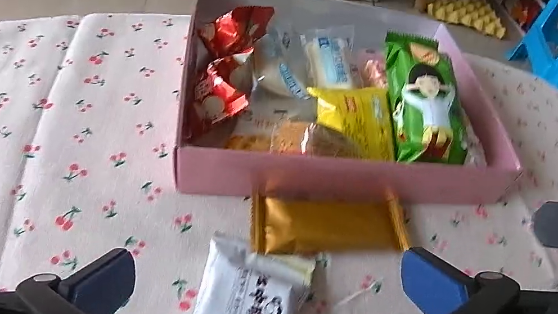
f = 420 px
Give me the range from the camera to the white snack packet located at x=250, y=296.
[1] 0.21 metres [2] 0.31 metres [3] 0.69 metres [4] 0.47 metres
1
What's the distance to the pink box from the camera position?
[1] 0.44 metres [2] 0.25 metres
2
Give an estimate of the overall length of the red packet located at x=238, y=29.
[1] 0.06 metres [2] 0.04 metres [3] 0.10 metres [4] 0.02 metres
1
distance from the pink box located at x=216, y=171 to the green bag located at x=428, y=128?
[1] 0.14 metres [2] 0.08 metres
1
